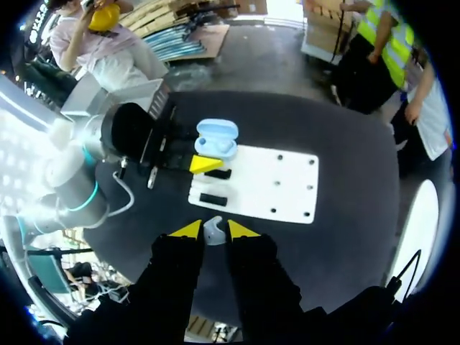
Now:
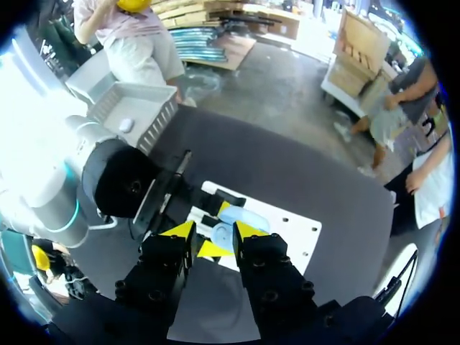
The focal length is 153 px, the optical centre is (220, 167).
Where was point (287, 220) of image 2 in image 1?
[281, 157]
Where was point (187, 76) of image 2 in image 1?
[173, 74]
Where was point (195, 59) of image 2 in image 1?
[176, 57]
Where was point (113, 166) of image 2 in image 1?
[122, 112]
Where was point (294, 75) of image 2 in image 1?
[274, 48]
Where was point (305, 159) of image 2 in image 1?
[285, 105]
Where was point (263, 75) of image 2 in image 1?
[244, 55]
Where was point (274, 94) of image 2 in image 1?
[259, 69]
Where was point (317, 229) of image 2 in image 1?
[314, 162]
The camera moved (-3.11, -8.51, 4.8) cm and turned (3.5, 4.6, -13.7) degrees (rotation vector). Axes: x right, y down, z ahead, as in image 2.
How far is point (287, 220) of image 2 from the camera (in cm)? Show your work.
In image 1: (281, 157)
Lens distortion: too large to triangulate
Estimated depth ≈ 29.4 cm
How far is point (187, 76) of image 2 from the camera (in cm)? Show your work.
In image 1: (173, 74)
Lens distortion: too large to triangulate
Estimated depth ≈ 153.6 cm
